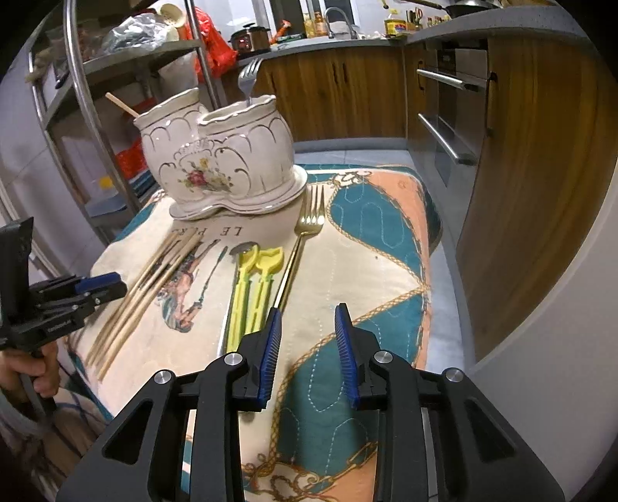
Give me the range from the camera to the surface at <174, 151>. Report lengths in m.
~0.193 m.
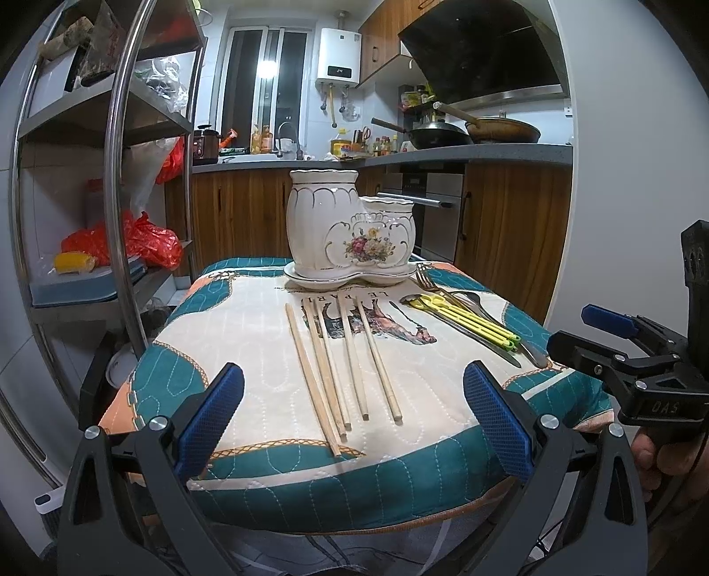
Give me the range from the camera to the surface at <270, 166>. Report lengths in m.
~1.472 m.
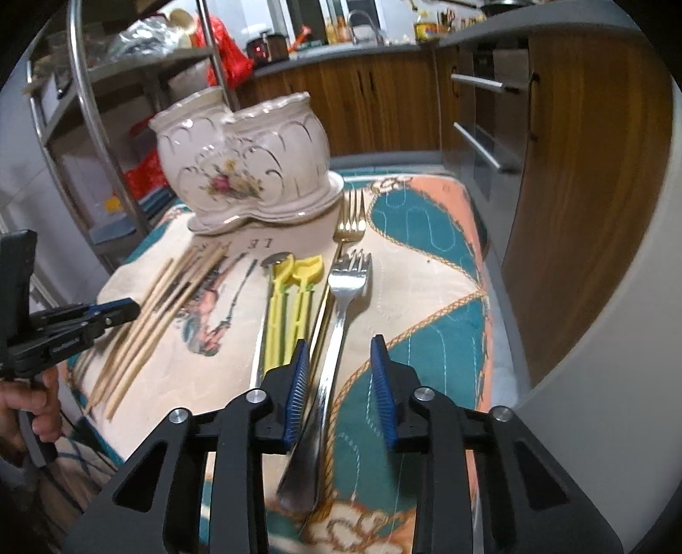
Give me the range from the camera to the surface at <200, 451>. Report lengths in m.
~0.062 m.
